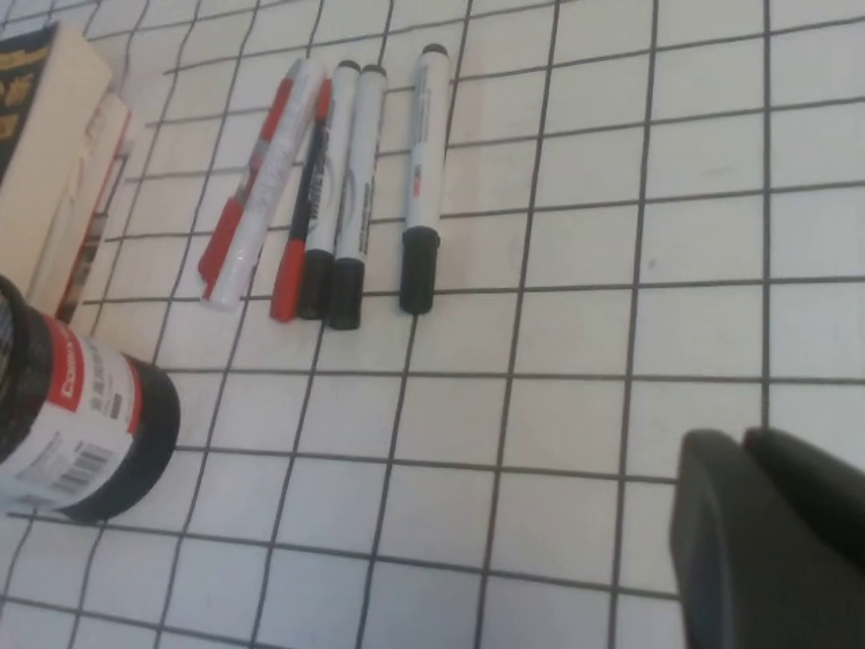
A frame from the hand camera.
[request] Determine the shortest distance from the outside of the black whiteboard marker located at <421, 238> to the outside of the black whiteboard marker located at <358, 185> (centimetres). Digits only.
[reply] 2
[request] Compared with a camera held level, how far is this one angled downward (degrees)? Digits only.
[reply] 56
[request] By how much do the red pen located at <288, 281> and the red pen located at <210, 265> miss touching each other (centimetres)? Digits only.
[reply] 2
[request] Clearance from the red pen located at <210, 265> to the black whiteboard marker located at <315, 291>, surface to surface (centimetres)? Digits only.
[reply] 3
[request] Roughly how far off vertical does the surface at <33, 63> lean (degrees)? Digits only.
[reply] 85
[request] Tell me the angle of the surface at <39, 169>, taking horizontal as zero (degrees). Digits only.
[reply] 88
